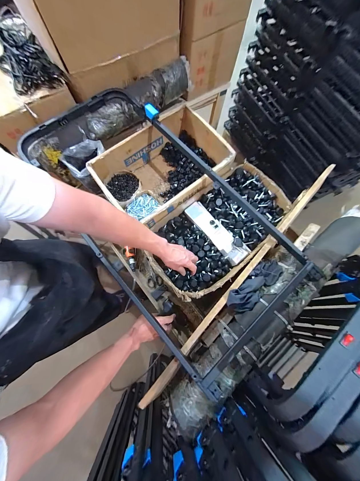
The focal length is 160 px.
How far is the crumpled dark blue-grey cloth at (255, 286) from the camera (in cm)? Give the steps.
Opposite edges: (231, 310), (278, 263)
Actual size ≈ 22.1 cm
Apparent size = √((278 - 231)² + (310 - 263)²) = 66 px
Depth = focal length · actual size / apparent size = 160 · 22.1 / 66 = 53.6 cm
